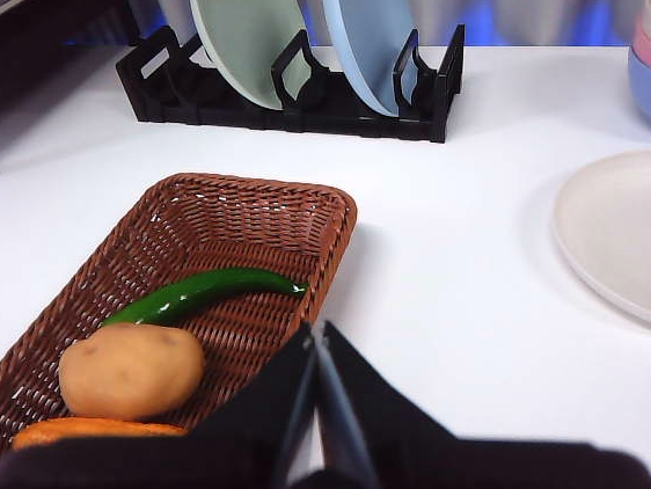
- the cucumber at (203, 291)–the spot at pixel (411, 72) distance: 37 centimetres
- the potato at (130, 371)–the spot at pixel (104, 137) distance: 44 centimetres
- the spot at pixel (298, 413)–the spot at pixel (43, 110) distance: 80 centimetres
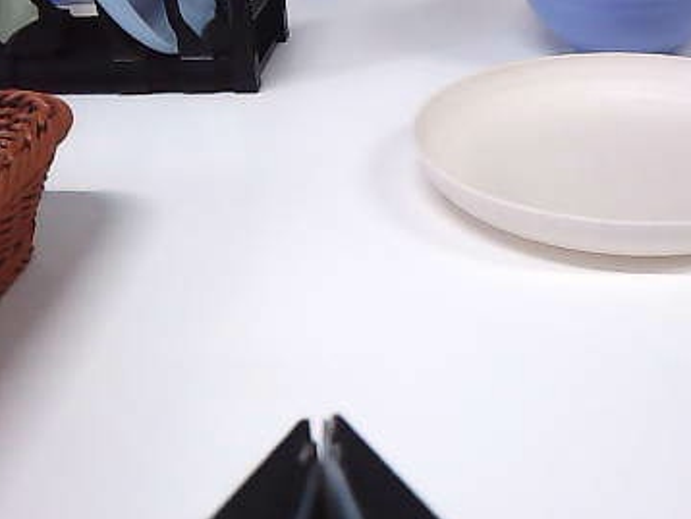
- the spot at pixel (35, 95)–the spot at pixel (24, 454) distance: 18 centimetres
- the spot at pixel (408, 359)–the spot at pixel (533, 327) distance: 5 centimetres
- the spot at pixel (155, 446)–the spot at pixel (666, 114) distance: 34 centimetres
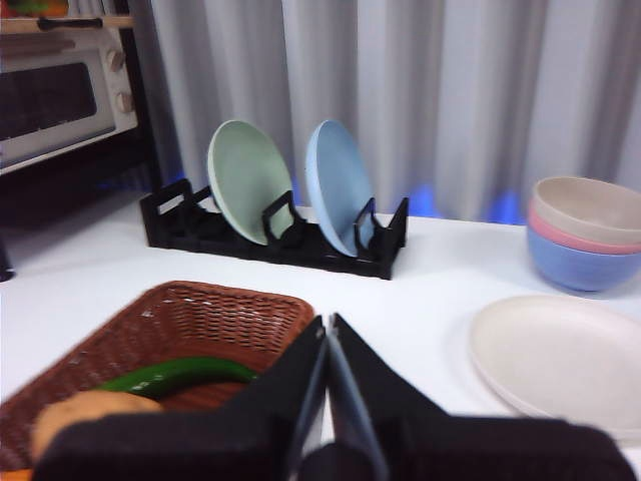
- the green cucumber at (175, 374)–the basket at (191, 316) distance: 10 centimetres
- the spot at pixel (565, 293)–the spot at pixel (269, 126) distance: 58 centimetres
- the spot at pixel (65, 438)–the spot at pixel (313, 358) distance: 5 centimetres
